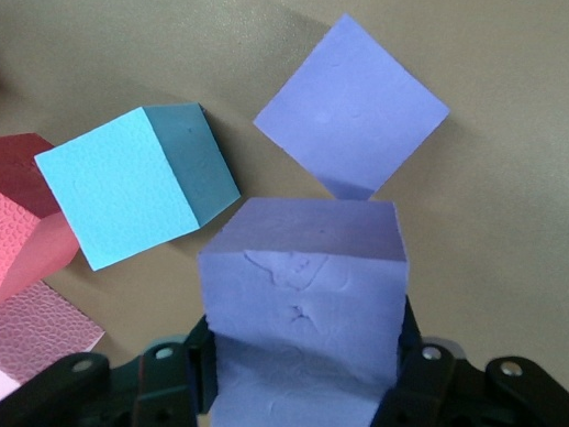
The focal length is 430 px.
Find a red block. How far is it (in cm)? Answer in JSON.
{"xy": [31, 242], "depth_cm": 20.5}
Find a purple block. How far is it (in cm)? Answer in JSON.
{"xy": [304, 277], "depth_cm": 12.0}
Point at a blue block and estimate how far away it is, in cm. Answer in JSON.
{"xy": [143, 179], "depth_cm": 19.1}
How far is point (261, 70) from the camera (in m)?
0.24
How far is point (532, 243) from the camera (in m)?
0.24
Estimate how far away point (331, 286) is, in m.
0.12
